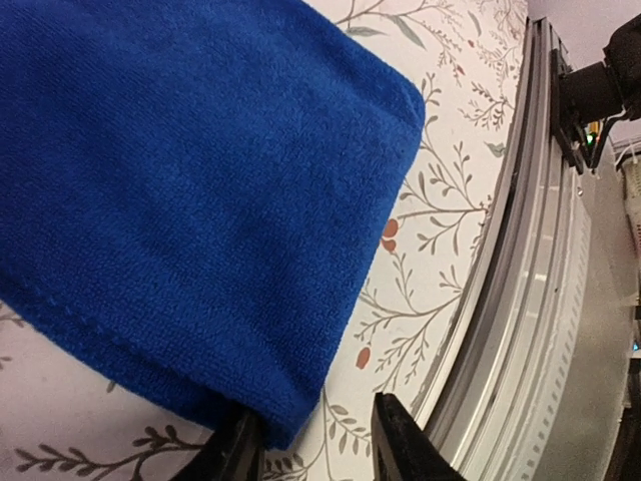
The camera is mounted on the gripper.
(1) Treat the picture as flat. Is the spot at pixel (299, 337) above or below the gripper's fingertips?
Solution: The spot at pixel (299, 337) appears above the gripper's fingertips in the picture.
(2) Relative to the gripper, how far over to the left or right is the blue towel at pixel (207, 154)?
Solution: Probably 3.2 cm to the left.
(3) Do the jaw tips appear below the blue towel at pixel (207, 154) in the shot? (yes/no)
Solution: Yes.
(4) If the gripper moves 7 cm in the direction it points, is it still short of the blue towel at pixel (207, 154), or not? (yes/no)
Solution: No.
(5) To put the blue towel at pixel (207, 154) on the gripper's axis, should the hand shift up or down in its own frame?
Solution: You'd move up.
